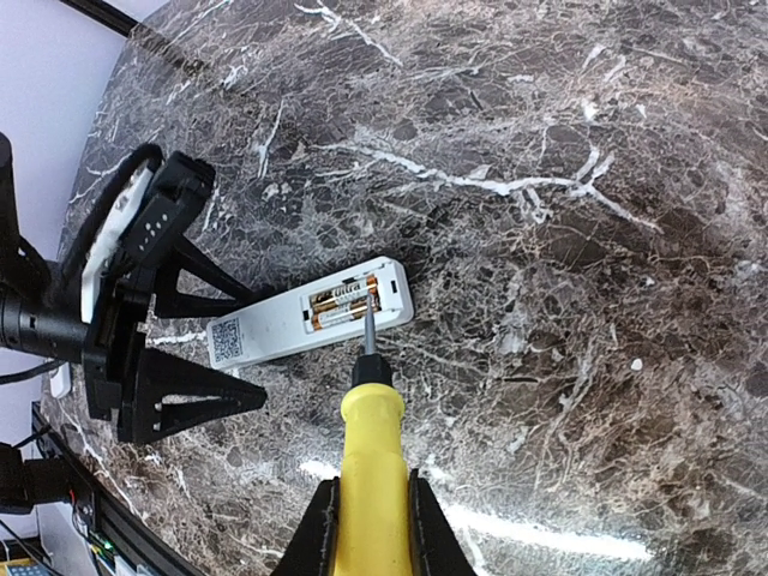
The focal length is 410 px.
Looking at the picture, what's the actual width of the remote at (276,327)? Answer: roughly 0.037 meters
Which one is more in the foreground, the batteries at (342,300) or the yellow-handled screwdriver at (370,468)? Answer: the yellow-handled screwdriver
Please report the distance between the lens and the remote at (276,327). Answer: roughly 0.247 meters
